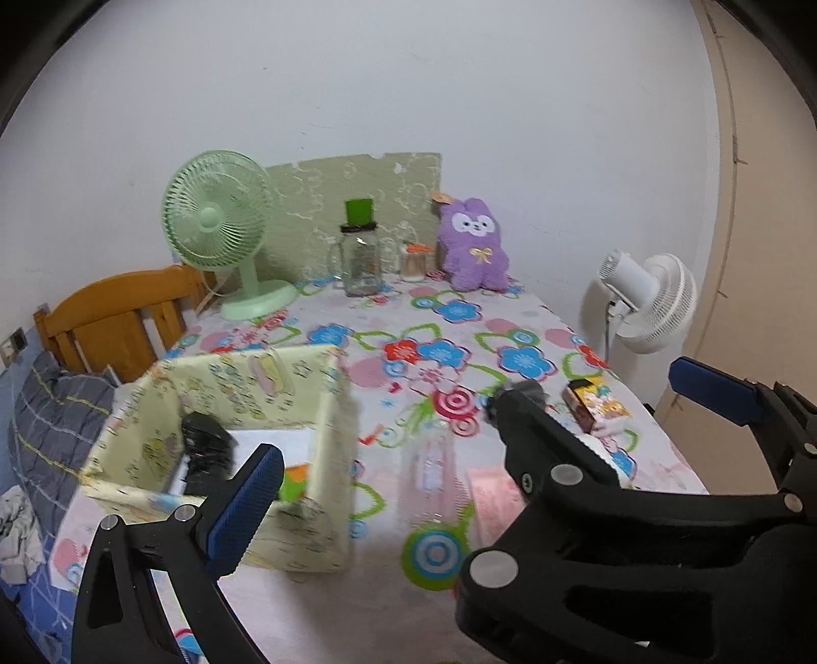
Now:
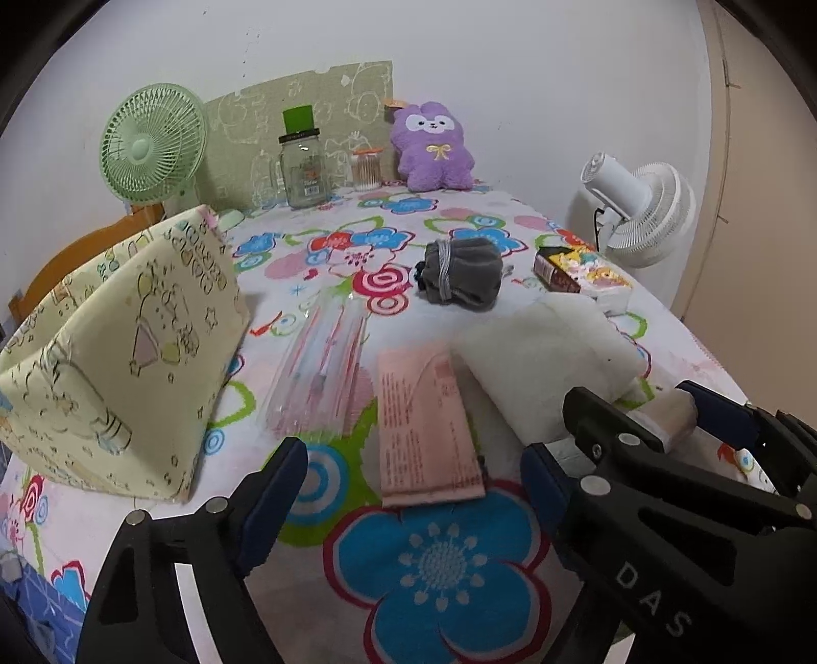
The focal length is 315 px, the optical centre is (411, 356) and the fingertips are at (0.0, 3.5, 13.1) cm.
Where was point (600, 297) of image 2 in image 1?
[608, 425]
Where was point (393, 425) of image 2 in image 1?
[487, 519]
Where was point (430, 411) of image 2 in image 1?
[508, 511]
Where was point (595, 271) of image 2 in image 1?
[607, 405]
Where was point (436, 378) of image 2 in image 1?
[508, 490]
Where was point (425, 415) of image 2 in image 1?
[505, 514]
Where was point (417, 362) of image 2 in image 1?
[495, 479]
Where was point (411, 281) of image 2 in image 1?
[478, 406]
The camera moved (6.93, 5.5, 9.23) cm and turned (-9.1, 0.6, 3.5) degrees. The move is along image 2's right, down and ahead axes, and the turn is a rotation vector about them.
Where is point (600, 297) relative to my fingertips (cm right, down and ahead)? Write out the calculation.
In image 1: (608, 425)
Lens distortion: too large to triangulate
Depth by eye ≈ 18.3 cm
Right of the camera ≈ 12.8 cm
Down from the camera ≈ -4.1 cm
From the fingertips = (right, down, depth) - fingertips = (12.8, -4.1, 18.3) - (0.0, 3.5, 13.1) = (12.8, -7.6, 5.2) cm
Between the fingers? no
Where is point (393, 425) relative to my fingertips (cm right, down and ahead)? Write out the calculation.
In image 1: (487, 519)
Lens distortion: too large to triangulate
Depth by eye ≈ 13.4 cm
Right of the camera = (x - centre x) × depth / focal length = (393 - 411) × 13.4 / 315 = -0.8 cm
Down from the camera = (y - centre y) × depth / focal length = (425 - 356) × 13.4 / 315 = 2.9 cm
From the fingertips = (right, down, depth) - fingertips = (-0.8, 2.9, 13.4) - (0.0, 3.5, 13.1) = (-0.8, -0.6, 0.3) cm
Between the fingers? yes
